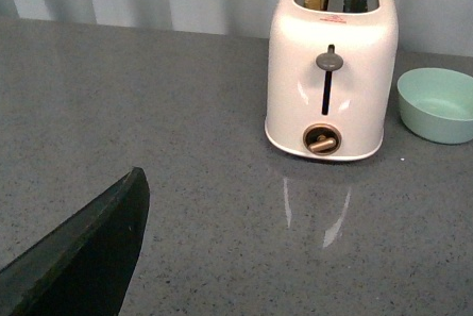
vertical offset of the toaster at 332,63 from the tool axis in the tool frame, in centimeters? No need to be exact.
down: 9
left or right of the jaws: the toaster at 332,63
right
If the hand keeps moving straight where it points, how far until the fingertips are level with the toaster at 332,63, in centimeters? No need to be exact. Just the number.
25
